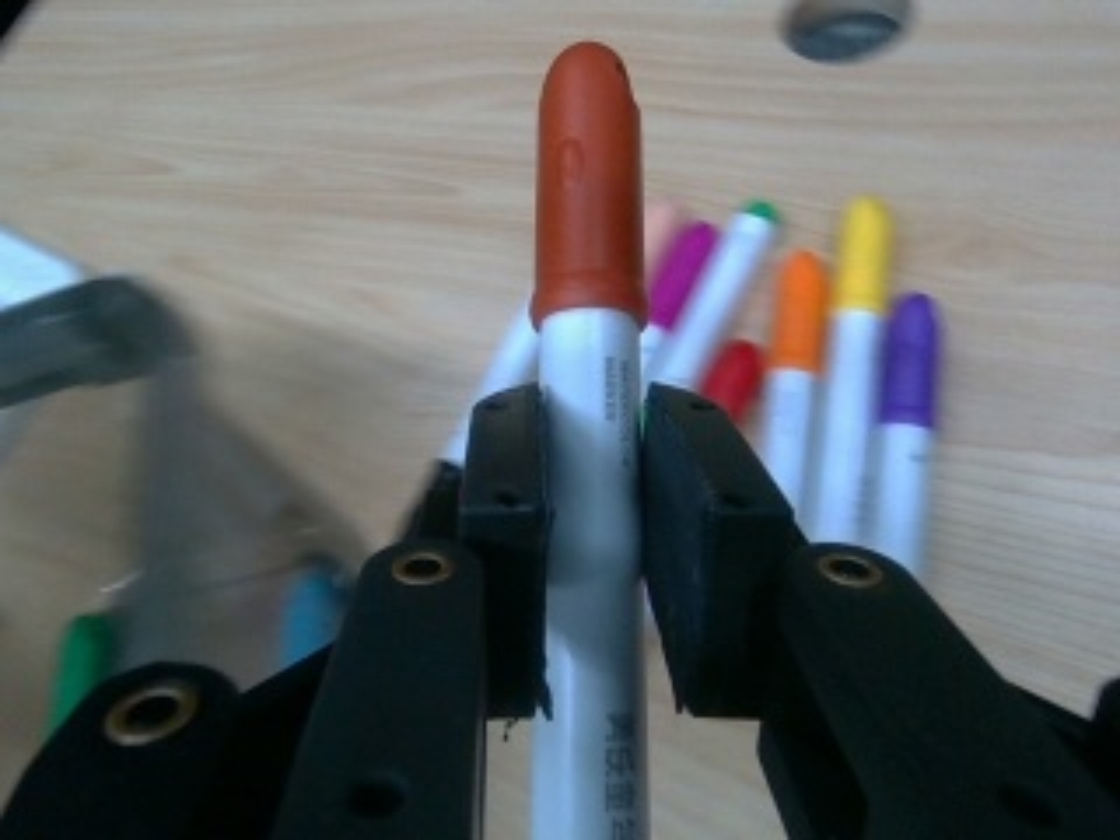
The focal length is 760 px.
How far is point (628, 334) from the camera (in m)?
0.101
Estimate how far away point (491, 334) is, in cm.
29.6
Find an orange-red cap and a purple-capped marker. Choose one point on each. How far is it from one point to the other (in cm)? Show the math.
Orange-red cap: pixel (799, 327), depth ≈ 24.1 cm
Purple-capped marker: pixel (911, 337), depth ≈ 22.8 cm
Offset in the image plane ≈ 2.9 cm
Depth offset = 24.1 - 22.8 = 1.3 cm
Distance = sqrt(offset in the image plane^2 + depth offset^2) = sqrt(2.9^2 + 1.3^2) = 3.2 cm
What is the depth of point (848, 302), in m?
0.239
